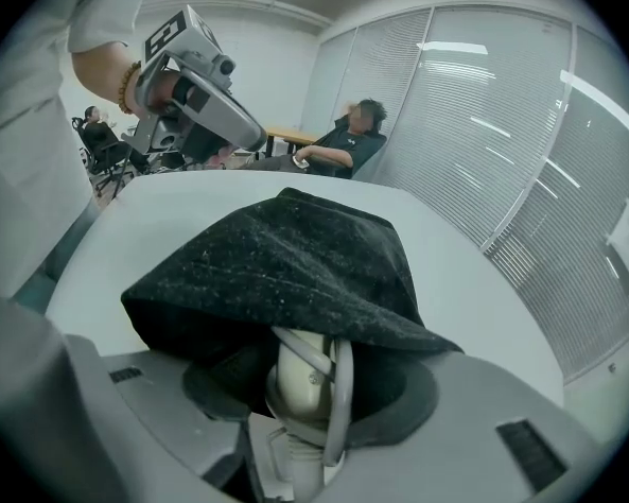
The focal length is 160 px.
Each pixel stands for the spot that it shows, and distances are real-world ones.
> What is the direct line distance between the spot at x=287, y=354 and the spot at x=294, y=353?
0.003 metres
> Work out which of the spot at x=245, y=144 and the spot at x=287, y=354 is closer to the camera.
The spot at x=287, y=354
> what is distance of the spot at x=427, y=183 to the camera
0.965 metres
> camera to the spot at x=422, y=121 distance pls
0.863 metres
> Distance of the spot at x=221, y=201 from the lens?
0.265 metres
